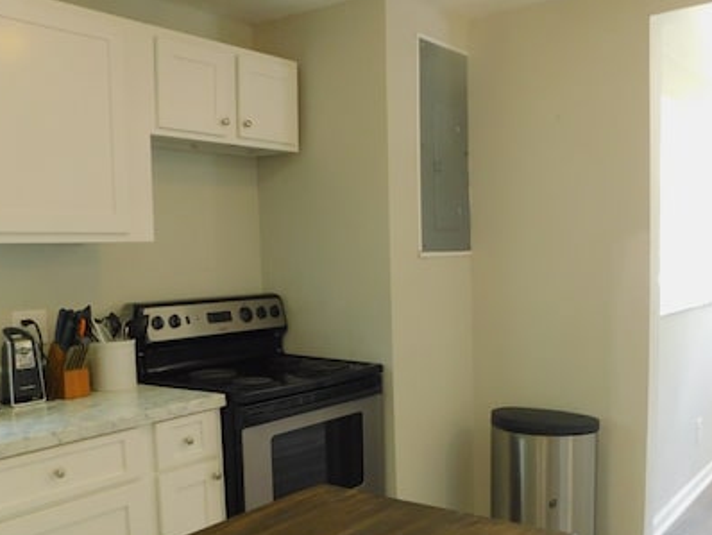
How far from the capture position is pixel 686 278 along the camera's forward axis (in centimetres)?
399

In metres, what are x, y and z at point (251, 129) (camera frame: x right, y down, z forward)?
(-0.41, -0.54, 3.06)

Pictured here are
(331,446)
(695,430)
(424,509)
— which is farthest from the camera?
(695,430)

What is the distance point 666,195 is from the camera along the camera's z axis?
369cm

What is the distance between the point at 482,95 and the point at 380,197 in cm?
82

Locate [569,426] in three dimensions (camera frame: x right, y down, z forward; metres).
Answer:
(0.89, 0.66, 3.06)

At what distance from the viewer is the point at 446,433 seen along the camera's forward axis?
3.36 metres

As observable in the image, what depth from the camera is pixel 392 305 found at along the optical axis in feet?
10.0

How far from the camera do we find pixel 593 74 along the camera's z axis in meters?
3.20

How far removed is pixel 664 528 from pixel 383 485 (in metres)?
1.53

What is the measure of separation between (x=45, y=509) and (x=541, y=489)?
76.3 inches

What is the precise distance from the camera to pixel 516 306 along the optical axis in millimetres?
3427

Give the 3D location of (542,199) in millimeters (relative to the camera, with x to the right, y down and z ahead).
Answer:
(829, -297, 3353)

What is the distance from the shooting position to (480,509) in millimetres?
3541

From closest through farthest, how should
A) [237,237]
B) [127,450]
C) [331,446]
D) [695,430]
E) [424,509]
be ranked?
[424,509]
[127,450]
[331,446]
[237,237]
[695,430]

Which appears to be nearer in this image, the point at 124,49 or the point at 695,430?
the point at 124,49

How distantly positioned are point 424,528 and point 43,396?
1.59 m

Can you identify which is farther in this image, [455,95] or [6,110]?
[455,95]

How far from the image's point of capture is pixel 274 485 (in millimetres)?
2584

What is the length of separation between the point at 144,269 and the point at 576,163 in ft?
6.11

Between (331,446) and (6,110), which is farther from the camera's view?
(331,446)

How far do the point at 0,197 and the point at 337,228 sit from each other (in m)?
1.34

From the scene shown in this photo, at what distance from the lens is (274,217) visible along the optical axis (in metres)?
3.43
